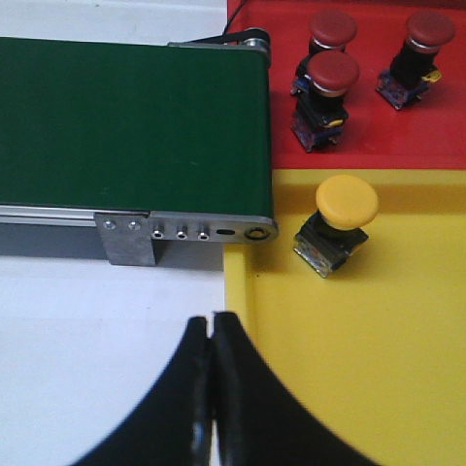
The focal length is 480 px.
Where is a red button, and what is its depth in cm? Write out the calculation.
Location: (333, 26)
Opposite edges: (310, 28), (356, 28)
Size in the image = 356 - 310 = 46 px
Real size ≈ 3.6 cm
Distance = focal length * real size / size in the image = 480 * 3.6 / 46 = 37.6 cm
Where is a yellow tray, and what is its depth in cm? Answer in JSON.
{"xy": [398, 349], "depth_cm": 31.9}
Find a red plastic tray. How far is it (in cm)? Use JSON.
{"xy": [465, 125], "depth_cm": 42.4}
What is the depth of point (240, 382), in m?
0.082
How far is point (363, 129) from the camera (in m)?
0.418
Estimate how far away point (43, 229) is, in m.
0.363
